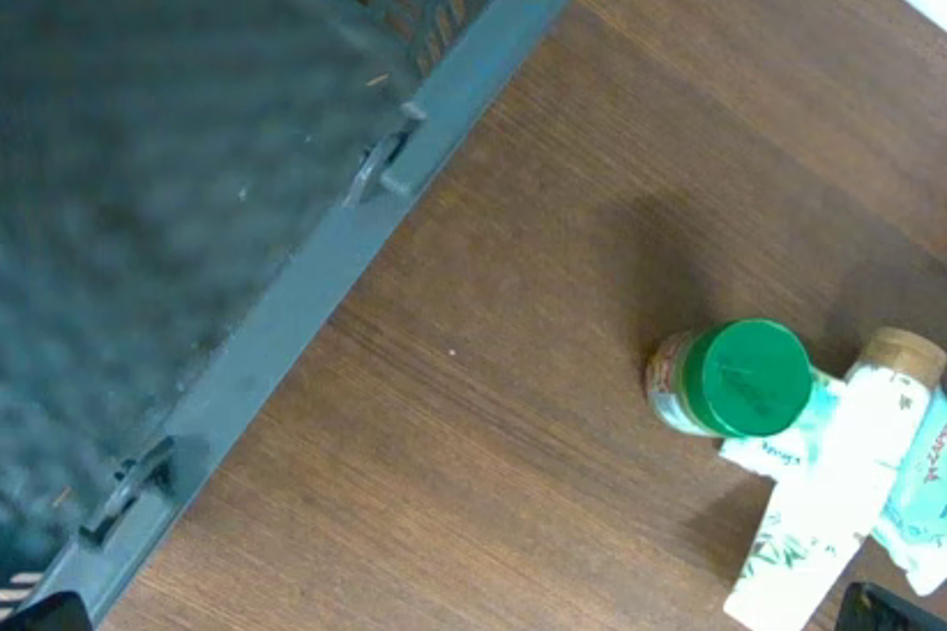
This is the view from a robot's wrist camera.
[request] More than 90 mm wide: is that true of the jar at <731, 376>? (yes/no)
[reply] no
[request] Need the jar at <731, 376>'s length.
[reply] 95 mm
[request] What's the camera's distance to the jar at <731, 376>?
[reply] 405 mm
